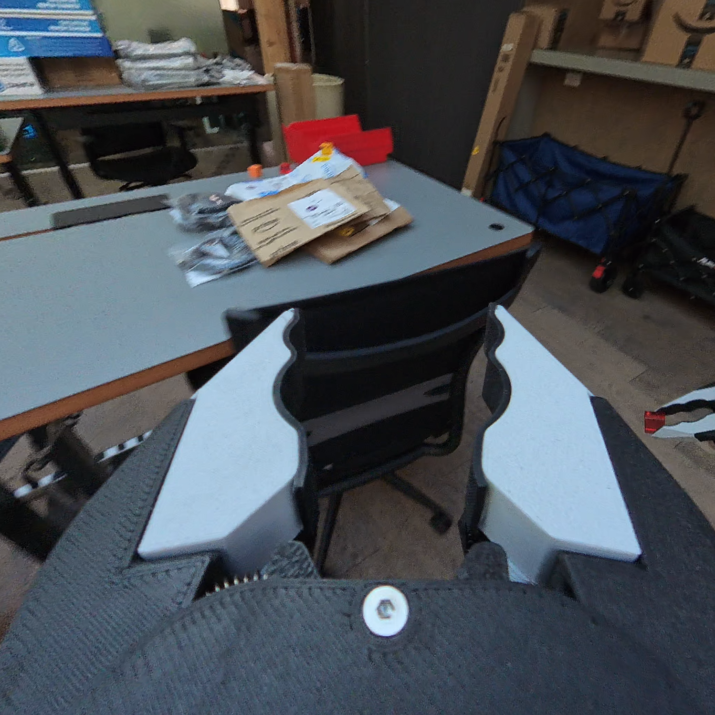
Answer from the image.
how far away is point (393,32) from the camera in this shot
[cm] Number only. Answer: 325.5
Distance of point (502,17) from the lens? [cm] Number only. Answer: 234.8
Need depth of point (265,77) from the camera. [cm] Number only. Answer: 228.0
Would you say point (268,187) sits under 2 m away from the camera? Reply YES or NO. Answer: YES.
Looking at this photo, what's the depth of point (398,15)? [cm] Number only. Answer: 313.1
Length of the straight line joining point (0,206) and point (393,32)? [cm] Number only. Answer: 350.1
